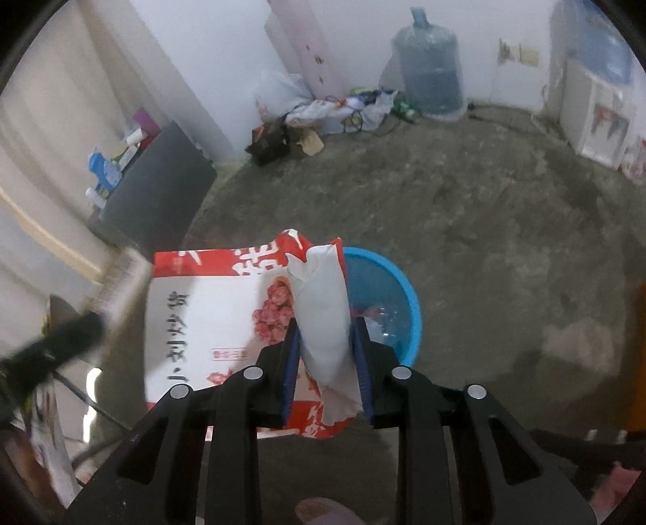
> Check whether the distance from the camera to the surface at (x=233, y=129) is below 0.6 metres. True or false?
false
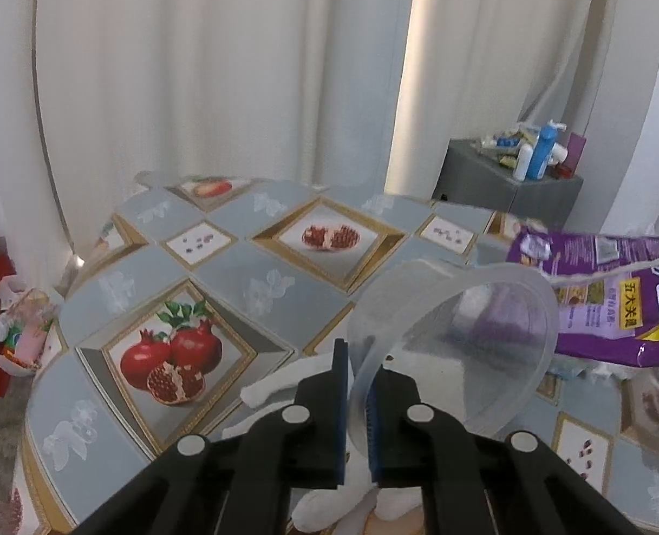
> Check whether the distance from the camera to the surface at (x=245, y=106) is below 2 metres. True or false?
true
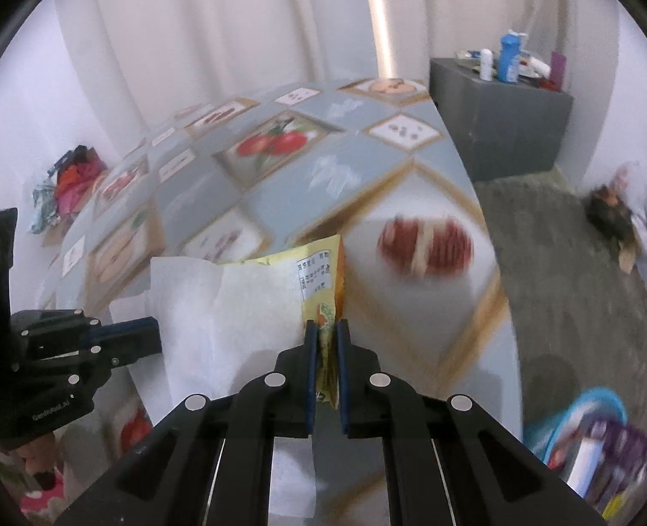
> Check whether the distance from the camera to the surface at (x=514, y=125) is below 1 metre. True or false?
true
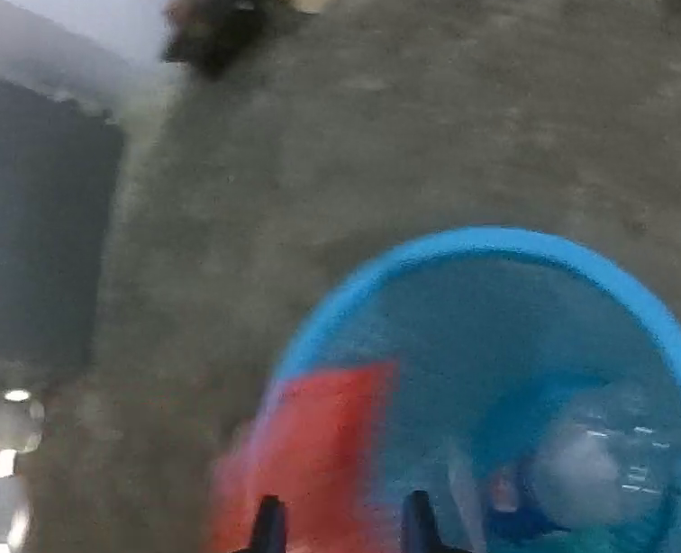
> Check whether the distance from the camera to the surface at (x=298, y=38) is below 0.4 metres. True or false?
false
